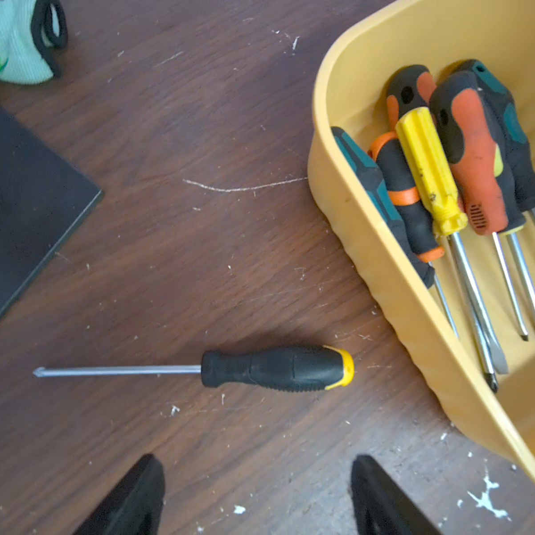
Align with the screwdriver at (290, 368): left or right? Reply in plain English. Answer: Right, that's it.
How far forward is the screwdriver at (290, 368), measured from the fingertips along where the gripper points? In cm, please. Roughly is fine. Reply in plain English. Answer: About 7 cm, forward only.
